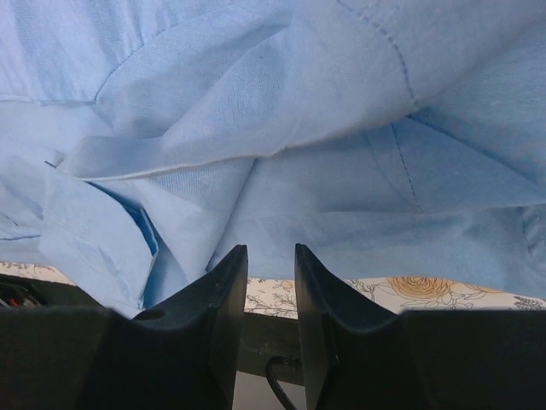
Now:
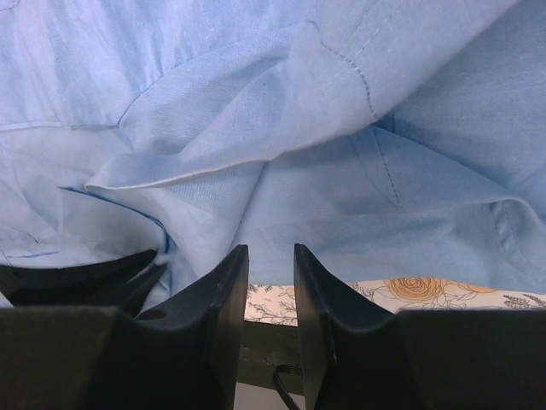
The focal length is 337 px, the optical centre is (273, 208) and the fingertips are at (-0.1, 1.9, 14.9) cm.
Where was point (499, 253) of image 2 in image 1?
[523, 258]
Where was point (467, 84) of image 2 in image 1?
[503, 62]
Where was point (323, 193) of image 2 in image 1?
[326, 184]
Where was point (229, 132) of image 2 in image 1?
[218, 115]
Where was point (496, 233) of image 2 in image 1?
[523, 237]
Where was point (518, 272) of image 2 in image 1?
[542, 279]
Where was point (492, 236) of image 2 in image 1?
[518, 239]
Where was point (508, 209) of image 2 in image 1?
[541, 212]
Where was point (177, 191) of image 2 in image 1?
[161, 181]
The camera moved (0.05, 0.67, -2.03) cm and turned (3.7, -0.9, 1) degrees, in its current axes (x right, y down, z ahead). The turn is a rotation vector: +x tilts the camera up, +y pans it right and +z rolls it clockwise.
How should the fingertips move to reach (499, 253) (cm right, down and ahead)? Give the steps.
Match in image 1: (523, 258)
Lens distortion: small
Corrected for the turn = (523, 258) rotated by (-3.7, 0.9, -1) degrees = (535, 277)
Disparity in x = 535 − 499 = 36 px
Pixels from centre = 535 − 273 = 262 px
Depth = (focal length × move right − pixels from centre × move ahead) ÷ disparity = (337 × 0.05 − 262 × (-2.03)) ÷ 36 = (16.85 − (-531.86)) ÷ 36 = 548.71 ÷ 36 = 15.2 cm
Right of the camera ≈ 10.4 cm
Down from the camera ≈ 2.0 cm
From the fingertips = (right, down, depth) − fingertips = (10.4, 2.0, 15.2) − (-0.1, 1.9, 14.9) = (10.5, 0.1, 0.3) cm
Is that point where the fingertips would close? no
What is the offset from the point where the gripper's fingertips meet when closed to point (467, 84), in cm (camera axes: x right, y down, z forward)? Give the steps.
Match in image 1: (503, 62)
Lens distortion: small
Corrected for the turn = (503, 62) rotated by (-3.7, 0.9, -1) degrees = (502, 82)
Disparity in x = 502 − 467 = 35 px
Pixels from centre = 502 − 273 = 229 px
Depth = (focal length × move right − pixels from centre × move ahead) ÷ disparity = (337 × 0.05 − 229 × (-2.03)) ÷ 35 = (16.85 − (-464.87)) ÷ 35 = 481.72 ÷ 35 = 13.8 cm
Right of the camera ≈ 8.1 cm
Down from the camera ≈ -5.2 cm
From the fingertips = (right, down, depth) − fingertips = (8.1, -5.2, 13.8) − (-0.1, 1.9, 14.9) = (8.2, -7.1, -1.1) cm
Is that point where the fingertips would close? no
